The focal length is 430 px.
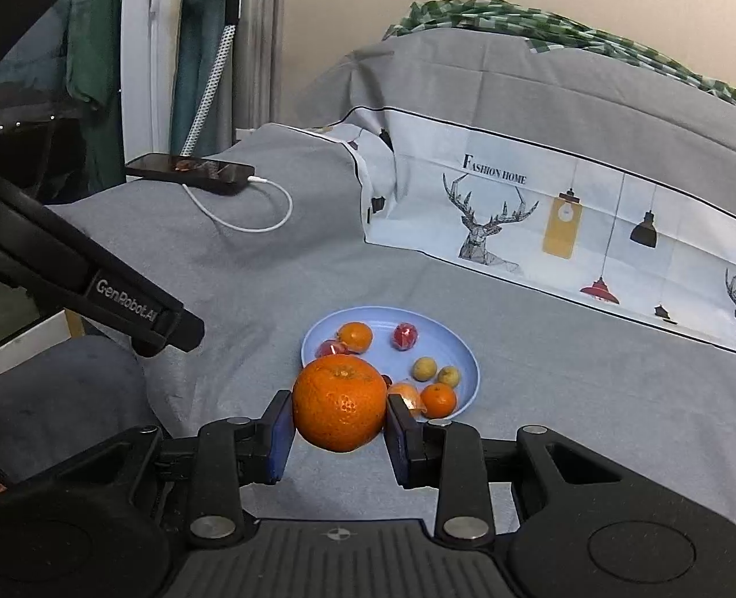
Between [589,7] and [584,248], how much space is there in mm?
565

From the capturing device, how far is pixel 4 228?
82 millimetres

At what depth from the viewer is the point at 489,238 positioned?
31.27 inches

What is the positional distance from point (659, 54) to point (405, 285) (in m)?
0.78

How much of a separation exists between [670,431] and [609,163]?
502mm

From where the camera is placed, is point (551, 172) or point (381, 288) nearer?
point (381, 288)

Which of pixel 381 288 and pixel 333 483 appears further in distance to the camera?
pixel 381 288

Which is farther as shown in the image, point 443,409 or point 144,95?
point 144,95

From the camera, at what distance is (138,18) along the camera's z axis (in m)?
0.88

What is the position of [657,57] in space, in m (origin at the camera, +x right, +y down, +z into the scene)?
(0.637, -0.519, 0.663)

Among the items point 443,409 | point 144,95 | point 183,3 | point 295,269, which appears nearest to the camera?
point 443,409

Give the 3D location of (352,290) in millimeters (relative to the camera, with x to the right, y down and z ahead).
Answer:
(-23, -12, 618)

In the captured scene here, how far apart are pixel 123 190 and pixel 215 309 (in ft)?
0.63

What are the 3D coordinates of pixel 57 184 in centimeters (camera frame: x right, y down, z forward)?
(-122.3, -46.0, 133.7)

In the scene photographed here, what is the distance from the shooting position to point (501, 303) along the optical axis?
0.65 meters

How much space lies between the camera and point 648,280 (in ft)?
2.30

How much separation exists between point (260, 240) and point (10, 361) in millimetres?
915

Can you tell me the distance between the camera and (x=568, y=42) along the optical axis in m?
0.70

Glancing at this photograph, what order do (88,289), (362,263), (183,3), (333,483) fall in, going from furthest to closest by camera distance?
(183,3) > (362,263) > (333,483) > (88,289)

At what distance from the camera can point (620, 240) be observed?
71.4cm

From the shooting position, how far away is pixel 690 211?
25.19 inches

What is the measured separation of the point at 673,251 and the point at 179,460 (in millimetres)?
871

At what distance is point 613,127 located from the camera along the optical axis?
674 mm
